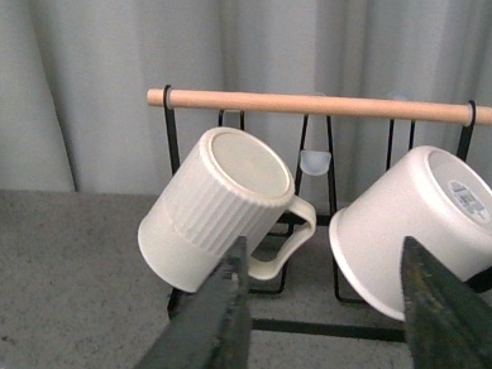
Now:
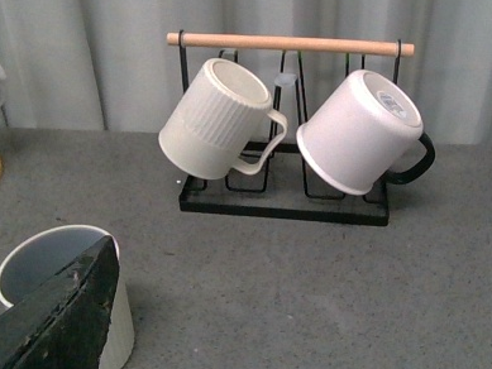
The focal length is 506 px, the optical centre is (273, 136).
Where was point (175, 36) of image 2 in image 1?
[159, 93]
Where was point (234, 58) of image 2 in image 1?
[240, 122]
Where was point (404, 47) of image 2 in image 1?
[479, 112]
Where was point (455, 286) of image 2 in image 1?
out of view
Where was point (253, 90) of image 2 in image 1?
[269, 176]
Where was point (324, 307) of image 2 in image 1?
out of view
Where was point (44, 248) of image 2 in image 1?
out of view
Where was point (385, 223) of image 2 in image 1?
hidden
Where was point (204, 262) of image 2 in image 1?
out of view
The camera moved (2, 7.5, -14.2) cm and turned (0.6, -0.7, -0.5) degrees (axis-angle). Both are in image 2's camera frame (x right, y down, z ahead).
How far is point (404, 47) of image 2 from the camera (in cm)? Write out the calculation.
Same point in image 1: (479, 112)
Lens distortion: small
Corrected for the turn = (479, 112) rotated by (-0.6, 0.7, 0.5) degrees = (486, 119)
Disparity in x = 486 - 404 = 82 px
Pixels from centre = 486 - 273 = 213 px
Depth = (focal length * move right - pixels from centre * move ahead) / disparity = (506 * 2 - 213 * (-14.2)) / 82 = (1012 - (-3024.6)) / 82 = 4036.6 / 82 = 49.2 cm
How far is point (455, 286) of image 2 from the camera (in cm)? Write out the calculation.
Same point in image 1: out of view, so can't triangulate
Estimated depth ~ 46.0 cm
